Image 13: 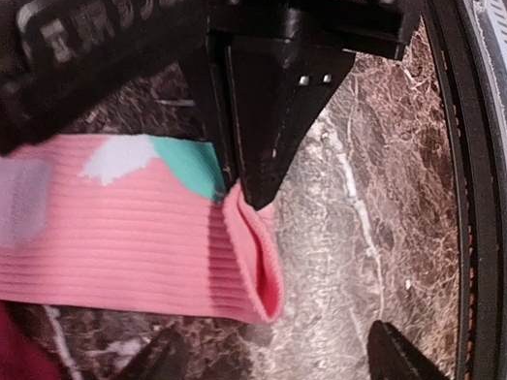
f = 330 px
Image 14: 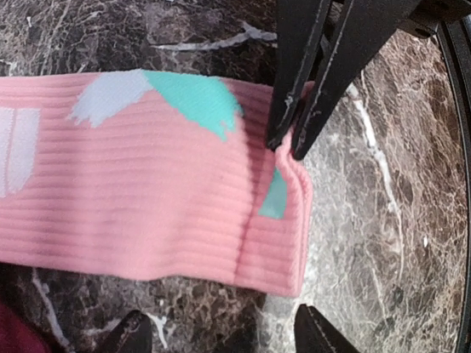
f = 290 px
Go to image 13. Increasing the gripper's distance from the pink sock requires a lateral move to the right.
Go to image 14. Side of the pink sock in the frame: left.
